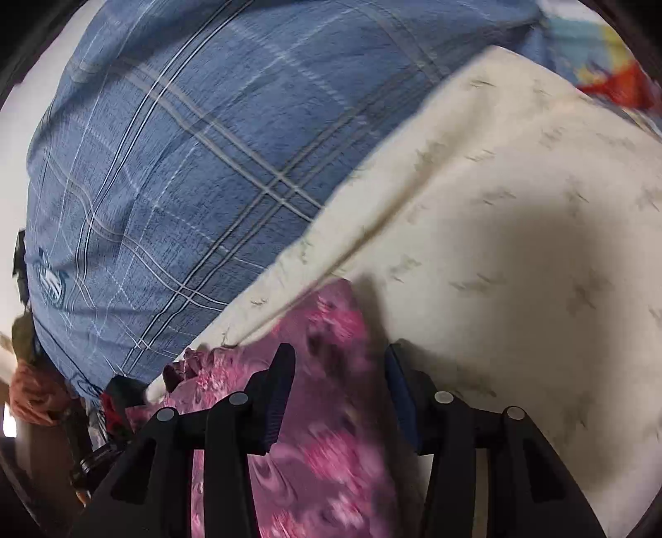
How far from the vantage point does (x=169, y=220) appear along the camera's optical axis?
0.634 ft

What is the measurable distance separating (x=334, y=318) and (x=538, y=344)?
0.327 ft

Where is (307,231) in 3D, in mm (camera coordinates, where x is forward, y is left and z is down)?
(199, 21, -39)

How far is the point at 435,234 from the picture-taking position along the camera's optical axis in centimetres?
13.5

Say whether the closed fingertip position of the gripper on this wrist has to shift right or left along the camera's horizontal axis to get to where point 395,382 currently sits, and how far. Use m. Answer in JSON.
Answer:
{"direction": "right", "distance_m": 0.023}

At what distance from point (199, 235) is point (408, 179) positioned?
0.180m

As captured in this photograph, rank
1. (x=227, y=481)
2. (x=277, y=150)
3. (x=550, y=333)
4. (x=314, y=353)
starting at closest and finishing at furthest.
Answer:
(x=227, y=481), (x=550, y=333), (x=314, y=353), (x=277, y=150)

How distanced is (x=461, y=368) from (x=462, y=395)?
0.039ft

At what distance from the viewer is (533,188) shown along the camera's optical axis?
0.320 ft

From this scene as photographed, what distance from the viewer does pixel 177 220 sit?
0.636 ft

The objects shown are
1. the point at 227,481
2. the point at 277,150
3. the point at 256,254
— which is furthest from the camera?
the point at 256,254

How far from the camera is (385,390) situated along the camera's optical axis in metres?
0.112

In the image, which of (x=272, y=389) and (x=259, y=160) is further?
(x=259, y=160)

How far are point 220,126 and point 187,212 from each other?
0.263 ft

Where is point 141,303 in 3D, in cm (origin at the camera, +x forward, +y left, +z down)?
(25.3, 24.2, 2.8)

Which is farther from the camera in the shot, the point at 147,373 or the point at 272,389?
the point at 147,373

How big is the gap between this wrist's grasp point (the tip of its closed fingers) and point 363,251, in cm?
7.4

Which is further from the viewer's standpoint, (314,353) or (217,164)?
(217,164)

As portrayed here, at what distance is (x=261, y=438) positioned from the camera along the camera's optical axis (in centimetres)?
6.5

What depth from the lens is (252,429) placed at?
0.223ft

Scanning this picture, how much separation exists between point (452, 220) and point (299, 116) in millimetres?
124

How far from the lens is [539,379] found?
0.225ft

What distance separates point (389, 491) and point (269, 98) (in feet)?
0.767

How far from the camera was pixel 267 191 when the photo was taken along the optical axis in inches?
7.29

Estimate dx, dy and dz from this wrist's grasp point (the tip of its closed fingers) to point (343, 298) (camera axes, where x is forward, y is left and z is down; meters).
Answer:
(0.006, -0.004, -0.027)

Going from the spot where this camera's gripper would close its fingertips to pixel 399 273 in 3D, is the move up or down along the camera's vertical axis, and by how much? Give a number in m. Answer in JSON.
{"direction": "up", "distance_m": 0.041}

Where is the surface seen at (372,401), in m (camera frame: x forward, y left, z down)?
(0.107, -0.017, 0.055)
